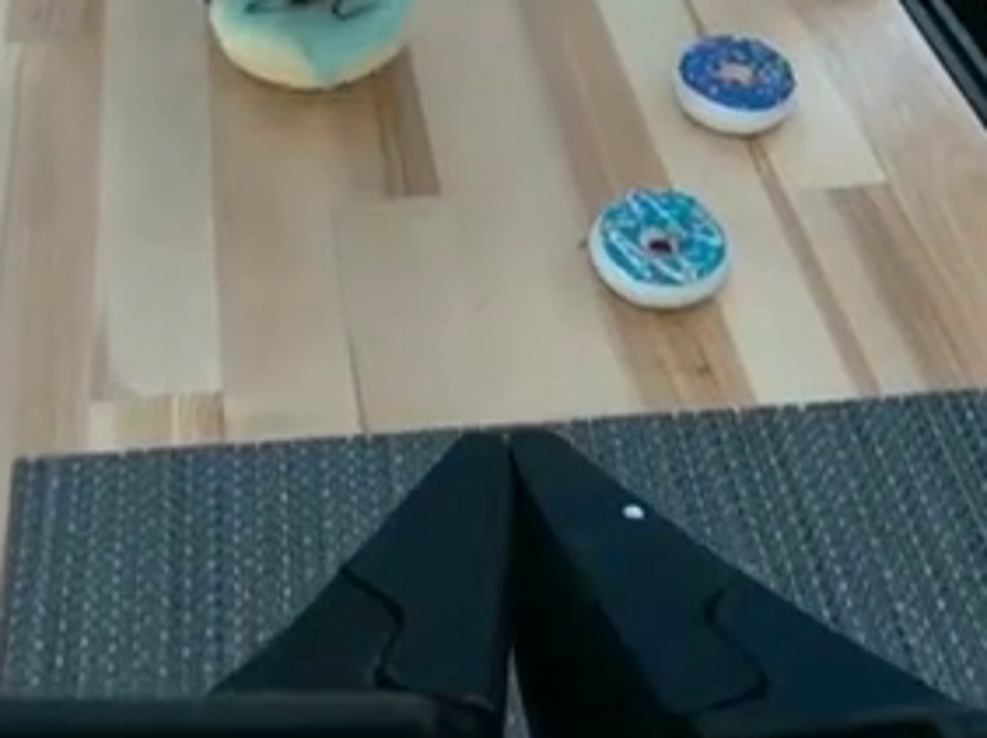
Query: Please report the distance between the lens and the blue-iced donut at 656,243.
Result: ~40.5 cm
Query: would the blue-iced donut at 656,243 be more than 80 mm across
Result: no
